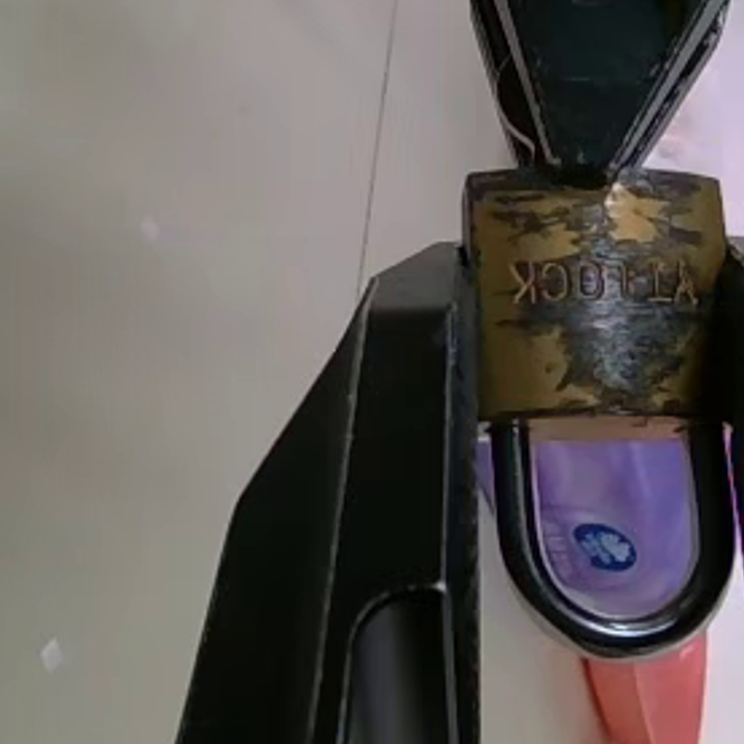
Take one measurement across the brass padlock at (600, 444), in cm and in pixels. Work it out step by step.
Physical size ≈ 4.2 cm
Edges: (593, 186), (607, 656)
Apparent size = √((607 − 593)² + (656 − 186)²) = 470 px
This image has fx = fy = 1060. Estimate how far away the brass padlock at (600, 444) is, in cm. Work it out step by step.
Depth = focal length × physical size / apparent size = 1060 × 4.2 / 470 = 9.5 cm
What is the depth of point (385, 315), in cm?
8.3
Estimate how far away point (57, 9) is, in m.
0.240
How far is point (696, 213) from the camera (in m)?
0.098
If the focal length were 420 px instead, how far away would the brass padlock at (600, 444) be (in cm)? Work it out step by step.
Depth = focal length × physical size / apparent size = 420 × 4.2 / 470 = 3.8 cm
